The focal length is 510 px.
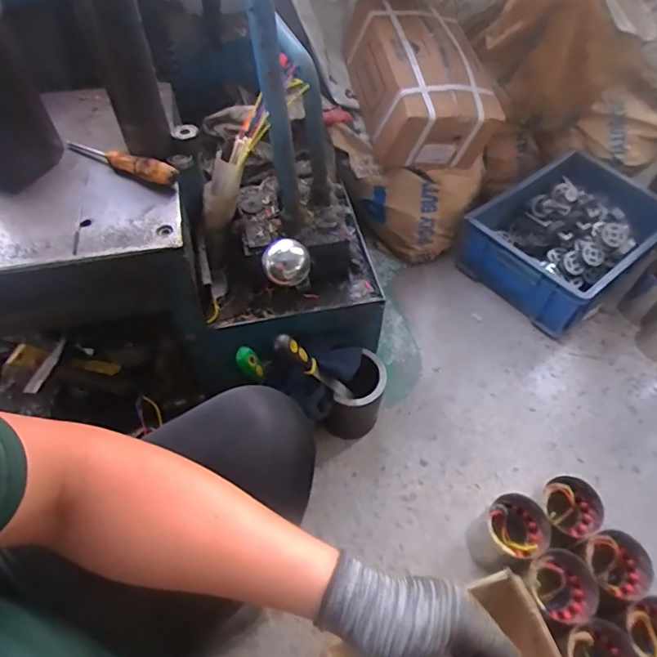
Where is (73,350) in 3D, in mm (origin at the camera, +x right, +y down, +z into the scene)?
(-466, 40, 931)

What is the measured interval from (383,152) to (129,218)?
56.2 cm

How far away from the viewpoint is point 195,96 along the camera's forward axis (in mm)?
977

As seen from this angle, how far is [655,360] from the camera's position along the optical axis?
105.0 cm

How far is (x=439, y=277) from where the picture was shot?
45.10 inches

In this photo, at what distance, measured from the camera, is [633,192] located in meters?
1.145

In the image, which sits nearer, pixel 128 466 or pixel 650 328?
pixel 128 466

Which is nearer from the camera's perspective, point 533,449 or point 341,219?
point 341,219

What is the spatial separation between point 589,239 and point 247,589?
1.030 m

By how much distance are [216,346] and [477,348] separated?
551 millimetres

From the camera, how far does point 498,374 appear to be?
1012 mm

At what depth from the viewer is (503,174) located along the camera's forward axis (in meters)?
1.226

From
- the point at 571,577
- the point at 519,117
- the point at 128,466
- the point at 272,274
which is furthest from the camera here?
the point at 519,117

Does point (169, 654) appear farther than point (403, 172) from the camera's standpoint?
No

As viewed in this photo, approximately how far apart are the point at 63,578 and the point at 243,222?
1.696 feet

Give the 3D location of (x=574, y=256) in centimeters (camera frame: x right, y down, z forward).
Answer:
(52.2, -15.4, 108.3)

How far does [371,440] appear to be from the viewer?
3.072 feet

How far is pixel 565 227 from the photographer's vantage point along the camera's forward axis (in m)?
1.116

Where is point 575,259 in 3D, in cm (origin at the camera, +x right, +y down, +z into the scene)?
(52.5, -14.7, 108.2)

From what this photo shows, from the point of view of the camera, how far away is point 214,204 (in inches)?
29.20

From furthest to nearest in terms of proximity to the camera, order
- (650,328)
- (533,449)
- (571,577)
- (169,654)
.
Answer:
(650,328), (533,449), (571,577), (169,654)

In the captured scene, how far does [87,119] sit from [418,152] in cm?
59.8

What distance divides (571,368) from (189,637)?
855 mm
